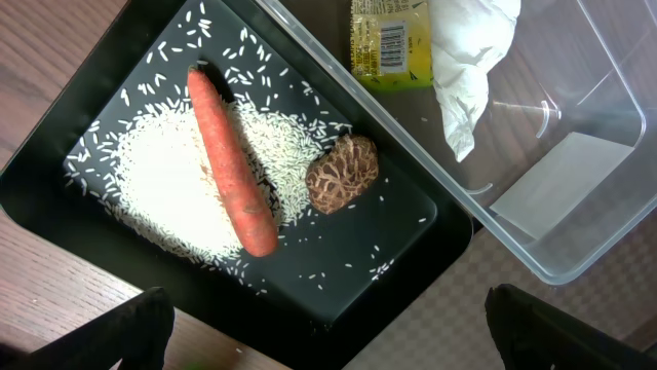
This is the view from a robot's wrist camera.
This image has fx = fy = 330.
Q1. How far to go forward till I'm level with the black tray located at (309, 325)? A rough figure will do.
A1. 15 centimeters

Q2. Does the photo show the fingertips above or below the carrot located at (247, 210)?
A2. below

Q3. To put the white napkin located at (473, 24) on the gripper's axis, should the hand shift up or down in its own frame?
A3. up

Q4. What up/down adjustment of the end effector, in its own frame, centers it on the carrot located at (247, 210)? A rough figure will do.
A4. down by 4 centimeters

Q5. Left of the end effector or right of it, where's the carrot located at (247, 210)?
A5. left

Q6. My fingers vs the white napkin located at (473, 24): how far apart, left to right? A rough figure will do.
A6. right by 9 centimeters

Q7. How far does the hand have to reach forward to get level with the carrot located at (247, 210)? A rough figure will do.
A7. 13 centimeters

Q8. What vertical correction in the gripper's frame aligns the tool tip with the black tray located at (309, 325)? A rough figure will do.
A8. down by 18 centimeters

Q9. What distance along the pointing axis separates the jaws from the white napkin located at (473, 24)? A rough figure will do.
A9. 17 centimeters

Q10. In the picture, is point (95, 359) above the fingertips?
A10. no

